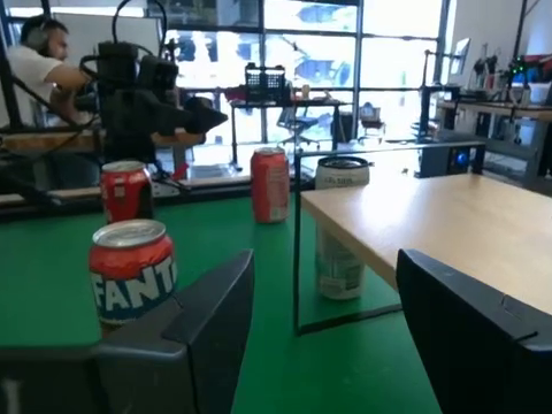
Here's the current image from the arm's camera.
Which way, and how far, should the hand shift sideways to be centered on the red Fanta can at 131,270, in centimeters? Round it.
left: 14
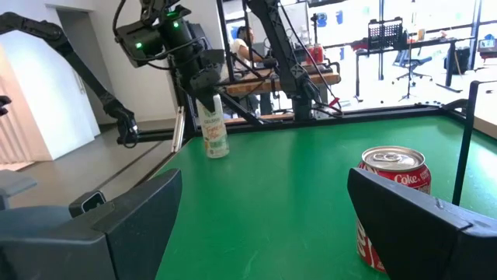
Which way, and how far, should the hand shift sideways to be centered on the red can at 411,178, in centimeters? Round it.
right: 12
